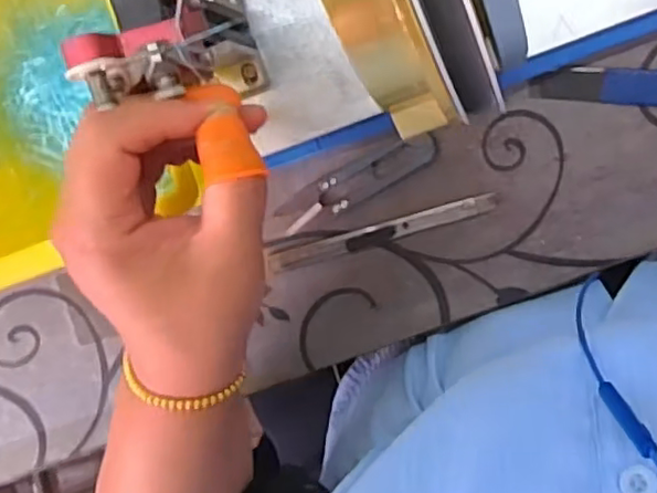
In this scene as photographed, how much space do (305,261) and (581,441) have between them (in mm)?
204

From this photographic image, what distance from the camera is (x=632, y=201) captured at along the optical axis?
1.166ft

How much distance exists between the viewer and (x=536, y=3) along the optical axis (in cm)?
32.8

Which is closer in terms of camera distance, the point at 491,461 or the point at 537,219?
the point at 491,461

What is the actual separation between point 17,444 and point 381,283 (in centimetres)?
26.6

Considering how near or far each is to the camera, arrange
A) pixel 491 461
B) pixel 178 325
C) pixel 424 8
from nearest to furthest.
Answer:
1. pixel 424 8
2. pixel 491 461
3. pixel 178 325

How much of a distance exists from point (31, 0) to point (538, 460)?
378 mm

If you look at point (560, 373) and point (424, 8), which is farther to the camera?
point (560, 373)

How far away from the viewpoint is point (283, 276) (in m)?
0.419

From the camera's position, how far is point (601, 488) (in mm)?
234

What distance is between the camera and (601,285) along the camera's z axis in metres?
0.381

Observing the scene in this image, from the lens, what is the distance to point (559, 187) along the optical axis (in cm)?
36.5

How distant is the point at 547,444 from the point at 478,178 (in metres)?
0.166

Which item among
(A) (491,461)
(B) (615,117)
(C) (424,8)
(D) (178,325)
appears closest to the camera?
(C) (424,8)

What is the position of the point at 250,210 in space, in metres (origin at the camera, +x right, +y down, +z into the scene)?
(-0.029, -0.014, 0.268)

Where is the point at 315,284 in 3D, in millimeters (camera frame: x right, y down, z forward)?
(-6, 21, 416)

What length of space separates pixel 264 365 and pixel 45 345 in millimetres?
146

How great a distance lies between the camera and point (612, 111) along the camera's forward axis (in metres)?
0.350

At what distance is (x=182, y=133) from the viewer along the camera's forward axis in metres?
0.265

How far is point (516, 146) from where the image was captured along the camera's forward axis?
368 millimetres

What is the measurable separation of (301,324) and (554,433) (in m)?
0.195

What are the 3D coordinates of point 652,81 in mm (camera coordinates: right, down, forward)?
(174, -88, 340)

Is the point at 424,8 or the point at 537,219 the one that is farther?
the point at 537,219
